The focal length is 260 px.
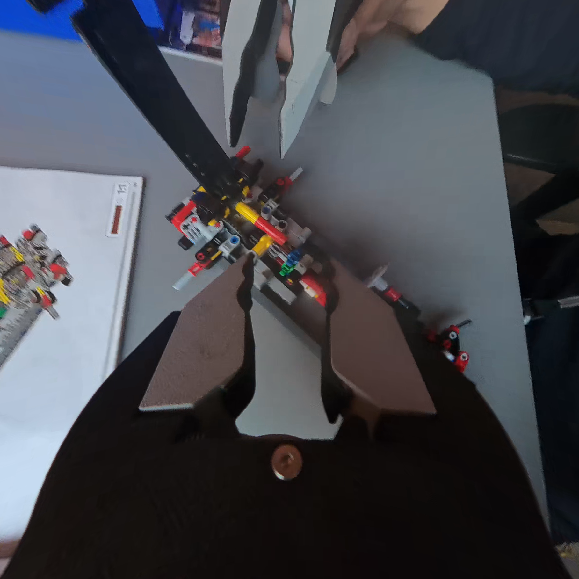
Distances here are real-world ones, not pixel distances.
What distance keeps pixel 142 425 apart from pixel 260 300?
0.465ft

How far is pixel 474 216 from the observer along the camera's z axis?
0.770 feet

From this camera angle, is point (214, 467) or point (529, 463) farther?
point (529, 463)

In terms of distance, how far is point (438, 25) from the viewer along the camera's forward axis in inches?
9.20

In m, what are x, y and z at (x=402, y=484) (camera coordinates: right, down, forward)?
(0.021, 0.036, 0.048)

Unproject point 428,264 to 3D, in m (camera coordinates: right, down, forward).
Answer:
(0.121, -0.022, 0.221)

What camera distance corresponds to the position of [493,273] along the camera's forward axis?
0.23 meters

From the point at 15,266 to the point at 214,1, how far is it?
0.30 metres

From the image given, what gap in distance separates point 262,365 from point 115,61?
7.09 inches

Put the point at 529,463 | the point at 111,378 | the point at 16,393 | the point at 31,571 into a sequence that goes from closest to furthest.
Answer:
the point at 31,571
the point at 111,378
the point at 16,393
the point at 529,463

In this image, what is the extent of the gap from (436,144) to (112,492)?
1.042 ft

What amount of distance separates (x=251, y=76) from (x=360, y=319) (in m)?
0.19

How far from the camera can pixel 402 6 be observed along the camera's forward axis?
8.65 inches

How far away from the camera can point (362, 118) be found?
241 mm

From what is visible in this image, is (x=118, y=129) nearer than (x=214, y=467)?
No

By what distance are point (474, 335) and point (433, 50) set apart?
0.29 m

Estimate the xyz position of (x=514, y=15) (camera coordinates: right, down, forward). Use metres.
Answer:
(0.198, -0.241, 0.219)

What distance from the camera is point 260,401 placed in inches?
7.37

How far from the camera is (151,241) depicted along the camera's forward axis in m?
0.20

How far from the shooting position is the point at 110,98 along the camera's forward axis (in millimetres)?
216

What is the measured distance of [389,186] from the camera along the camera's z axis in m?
0.23

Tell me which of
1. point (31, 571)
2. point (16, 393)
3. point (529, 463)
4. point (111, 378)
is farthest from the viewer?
point (529, 463)

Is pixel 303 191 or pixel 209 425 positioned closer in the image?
pixel 209 425
